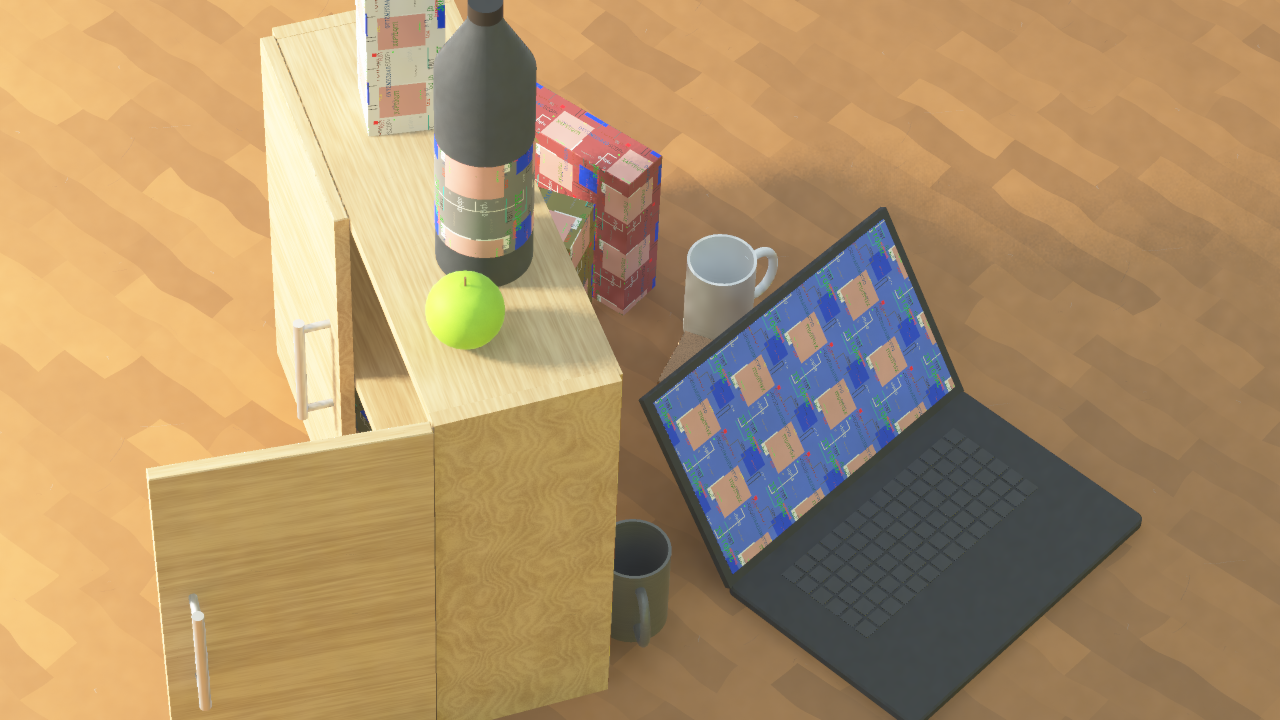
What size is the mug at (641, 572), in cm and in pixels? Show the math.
Physical span ≈ 11.8 cm
Edge pixels: (638, 644), (644, 521)
Span in pixels = √((644 - 638)² + (644 - 521)²) = 123 px
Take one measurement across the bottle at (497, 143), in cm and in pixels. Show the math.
Physical span ≈ 8.6 cm
Edge pixels: (434, 143), (534, 143)
Span in pixels = 534 - 434 = 100 px
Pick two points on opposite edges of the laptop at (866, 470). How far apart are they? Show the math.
Physical span ≈ 41.2 cm
Edge pixels: (740, 318), (1010, 644)
Span in pixels = √((1010 - 740)² + (644 - 318)²) = 423 px
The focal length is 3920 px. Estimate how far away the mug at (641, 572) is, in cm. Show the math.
Depth = focal length × physical span / span in pixels = 3920 × 11.8 / 123 = 376.1 cm
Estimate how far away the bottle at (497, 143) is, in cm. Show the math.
Depth = focal length × physical span / span in pixels = 3920 × 8.6 / 100 = 337.1 cm
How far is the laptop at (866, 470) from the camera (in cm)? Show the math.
Depth = focal length × physical span / span in pixels = 3920 × 41.2 / 423 = 381.8 cm
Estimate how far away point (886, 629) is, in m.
3.805
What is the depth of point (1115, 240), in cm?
417.1
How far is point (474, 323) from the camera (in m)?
3.394
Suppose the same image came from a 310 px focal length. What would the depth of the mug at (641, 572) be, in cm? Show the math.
Depth = focal length × physical span / span in pixels = 310 × 11.8 / 123 = 29.7 cm
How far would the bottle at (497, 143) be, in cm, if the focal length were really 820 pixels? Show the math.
Depth = focal length × physical span / span in pixels = 820 × 8.6 / 100 = 70.5 cm
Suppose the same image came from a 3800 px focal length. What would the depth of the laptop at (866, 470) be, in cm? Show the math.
Depth = focal length × physical span / span in pixels = 3800 × 41.2 / 423 = 370.1 cm
